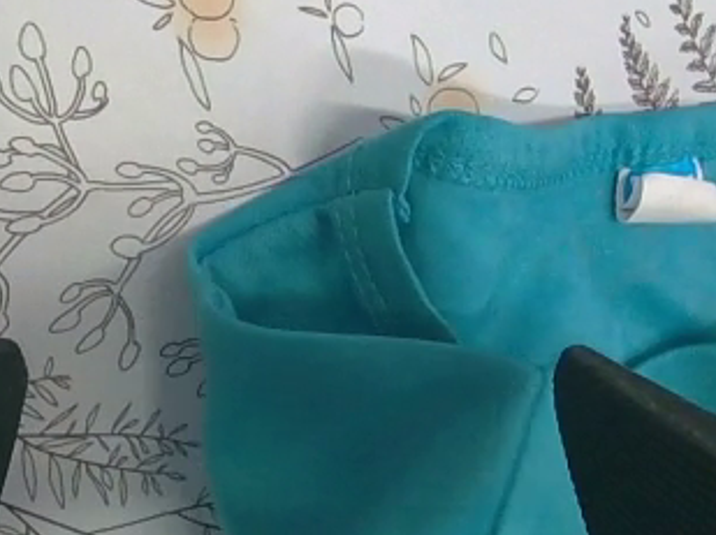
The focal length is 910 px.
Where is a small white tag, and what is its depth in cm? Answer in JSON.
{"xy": [666, 193], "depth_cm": 20.4}
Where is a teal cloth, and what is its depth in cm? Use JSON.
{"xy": [392, 302], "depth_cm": 17.4}
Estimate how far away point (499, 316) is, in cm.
19.6
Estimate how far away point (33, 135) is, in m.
0.151
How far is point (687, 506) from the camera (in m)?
0.099
